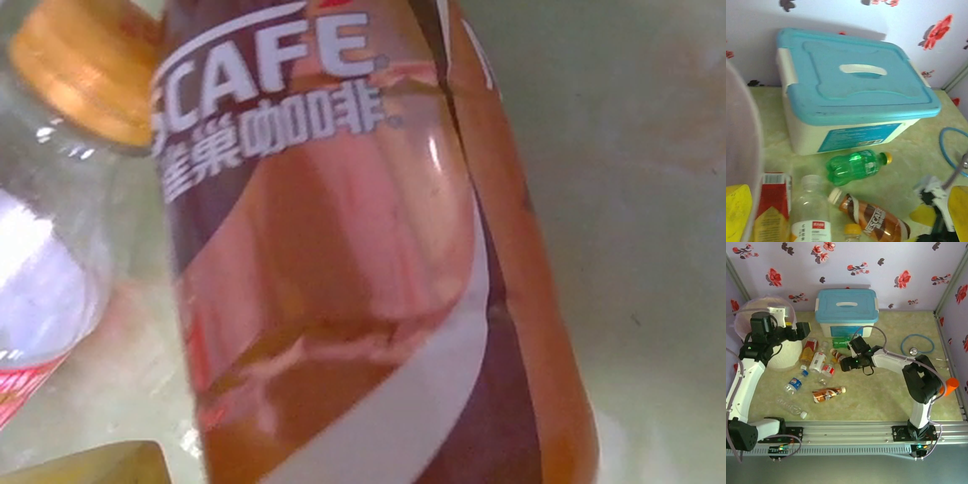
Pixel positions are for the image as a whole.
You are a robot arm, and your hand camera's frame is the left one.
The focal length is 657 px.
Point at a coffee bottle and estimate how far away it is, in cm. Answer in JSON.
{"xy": [363, 259], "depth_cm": 7.9}
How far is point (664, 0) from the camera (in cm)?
12.9
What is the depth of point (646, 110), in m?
0.129
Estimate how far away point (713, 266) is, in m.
0.126
